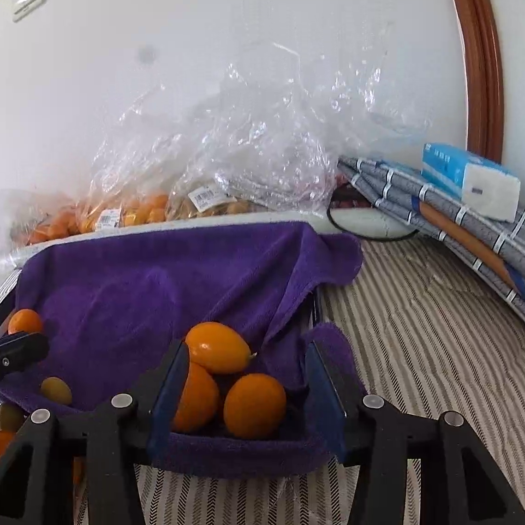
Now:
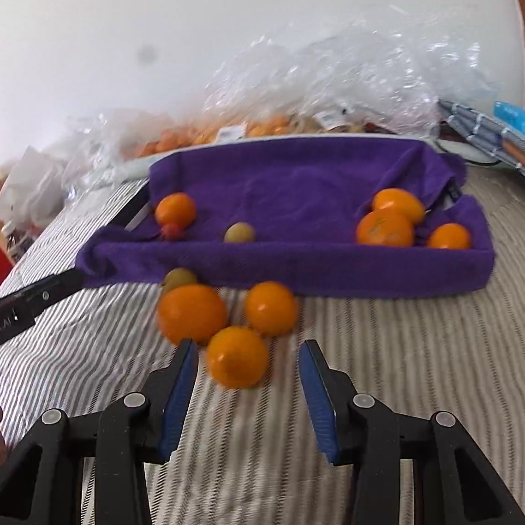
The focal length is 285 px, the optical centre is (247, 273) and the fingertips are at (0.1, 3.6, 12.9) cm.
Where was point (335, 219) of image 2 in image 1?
[156, 354]
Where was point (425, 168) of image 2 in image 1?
[295, 264]
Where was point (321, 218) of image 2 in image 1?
[143, 350]
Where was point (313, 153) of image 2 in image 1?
[171, 249]
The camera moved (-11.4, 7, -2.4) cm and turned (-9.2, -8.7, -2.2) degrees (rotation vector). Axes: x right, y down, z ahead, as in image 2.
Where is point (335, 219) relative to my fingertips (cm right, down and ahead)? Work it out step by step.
In image 1: (156, 354)
Lens distortion: too large to triangulate
Estimated depth ≈ 23.4 cm
Right of the camera ≈ 7.6 cm
Down from the camera ≈ -4.7 cm
From the fingertips = (right, down, depth) − fingertips = (7.6, -4.7, 23.4) − (0.1, 3.6, 12.9) = (7.5, -8.3, 10.5) cm
Would closing now pinch that exact spot? no
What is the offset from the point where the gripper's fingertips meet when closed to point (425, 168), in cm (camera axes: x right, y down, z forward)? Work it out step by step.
In image 1: (295, 264)
Lens distortion: too large to triangulate
Estimated depth ≈ 24.4 cm
Right of the camera ≈ 18.9 cm
Down from the camera ≈ -11.3 cm
From the fingertips = (right, down, depth) − fingertips = (18.9, -11.3, 24.4) − (0.1, 3.6, 12.9) = (18.8, -14.9, 11.5) cm
Would closing now pinch that exact spot? no
